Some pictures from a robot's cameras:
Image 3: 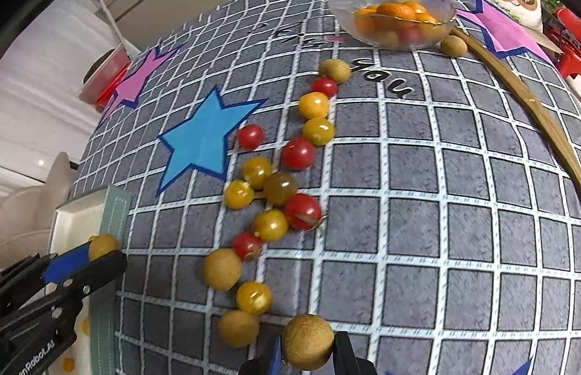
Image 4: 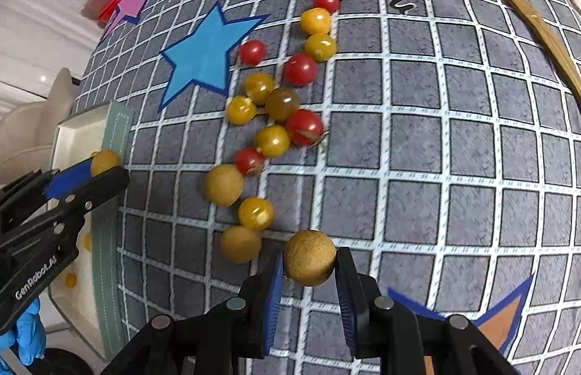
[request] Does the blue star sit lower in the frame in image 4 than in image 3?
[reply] No.
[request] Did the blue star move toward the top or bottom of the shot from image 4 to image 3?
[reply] Bottom.
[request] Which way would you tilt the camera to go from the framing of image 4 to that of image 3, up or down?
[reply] Up.
